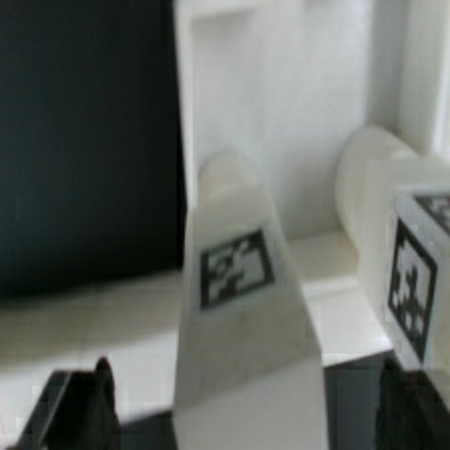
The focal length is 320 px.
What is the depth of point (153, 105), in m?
0.140
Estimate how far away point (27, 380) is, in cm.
12.8
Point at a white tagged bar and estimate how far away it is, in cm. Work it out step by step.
Pixel: (246, 302)
Endpoints: (183, 301), (304, 301)
Span in pixels = 304 - 183 = 121 px
Actual span: about 3.2 cm
Depth = focal length * actual span / span in pixels = 320 * 3.2 / 121 = 8.5 cm
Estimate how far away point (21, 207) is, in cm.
14.5
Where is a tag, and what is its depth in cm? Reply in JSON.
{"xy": [402, 221], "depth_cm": 10.6}
